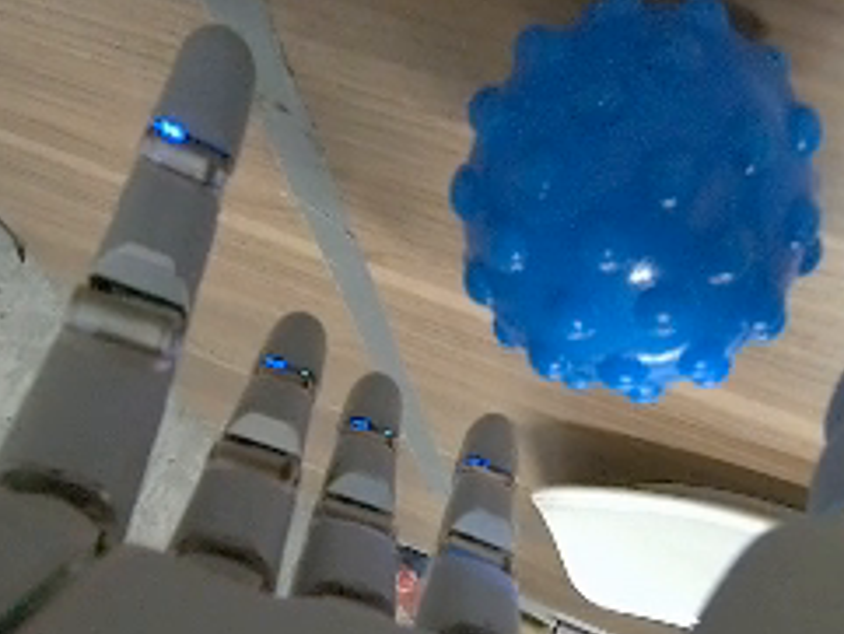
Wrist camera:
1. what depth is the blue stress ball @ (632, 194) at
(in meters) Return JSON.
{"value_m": 0.108}
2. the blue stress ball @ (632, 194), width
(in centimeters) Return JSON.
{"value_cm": 5.5}
